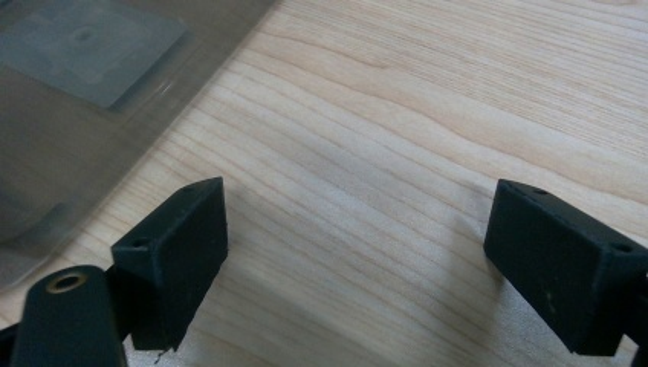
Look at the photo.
<question>Camera-wise, the spot at pixel x=498, y=135 or the spot at pixel x=410, y=312, which is closer? Reply in plain English.</question>
<answer>For the spot at pixel x=498, y=135 versus the spot at pixel x=410, y=312, closer to the camera is the spot at pixel x=410, y=312.</answer>
<question>Give an estimate of the distance between the spot at pixel x=288, y=162 and the spot at pixel x=460, y=80. Reply in plain English.</question>
<answer>The spot at pixel x=460, y=80 lies at a distance from the spot at pixel x=288, y=162 of about 7.8 cm.</answer>
<question>Which is farther out, the spot at pixel x=333, y=248 or the spot at pixel x=550, y=66? Reply in plain English.</question>
<answer>Out of the spot at pixel x=333, y=248 and the spot at pixel x=550, y=66, the one further from the camera is the spot at pixel x=550, y=66.</answer>
<question>How far is the spot at pixel x=410, y=312 away from the spot at pixel x=333, y=248? Reply in plain English.</question>
<answer>Going straight from the spot at pixel x=410, y=312 to the spot at pixel x=333, y=248 covers 2.8 cm.</answer>
<question>Distance of the spot at pixel x=460, y=80 from the lens? Reply in plain English.</question>
<answer>From the look of it, the spot at pixel x=460, y=80 is 13.3 cm from the camera.</answer>
<question>Out of the spot at pixel x=288, y=162 and the spot at pixel x=144, y=326, which is closer in? Reply in plain English.</question>
<answer>Between the spot at pixel x=288, y=162 and the spot at pixel x=144, y=326, the one more in the foreground is the spot at pixel x=144, y=326.</answer>
